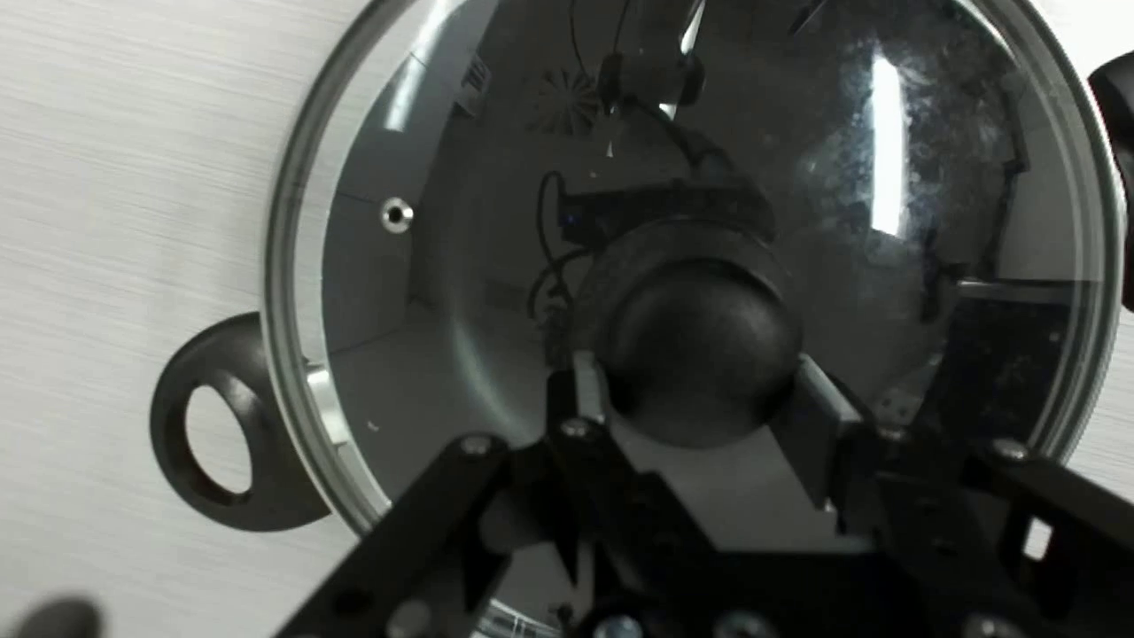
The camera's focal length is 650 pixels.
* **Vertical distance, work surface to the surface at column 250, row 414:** 10.3 cm
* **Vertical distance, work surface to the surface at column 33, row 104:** 0.0 cm
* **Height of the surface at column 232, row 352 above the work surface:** 10.0 cm
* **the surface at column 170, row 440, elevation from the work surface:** 10.7 cm
